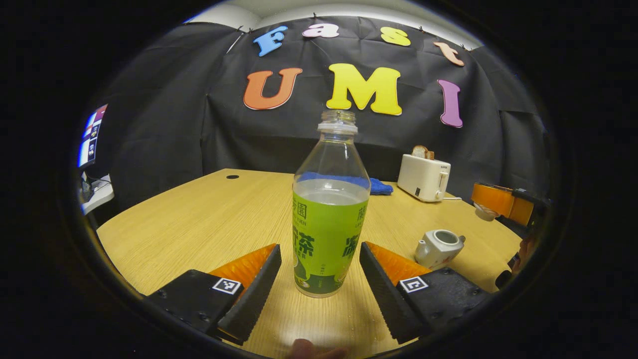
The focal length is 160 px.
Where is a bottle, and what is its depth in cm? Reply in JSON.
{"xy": [331, 182], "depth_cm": 10.3}
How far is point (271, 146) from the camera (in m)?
0.640
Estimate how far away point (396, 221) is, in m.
0.300
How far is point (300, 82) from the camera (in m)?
0.567
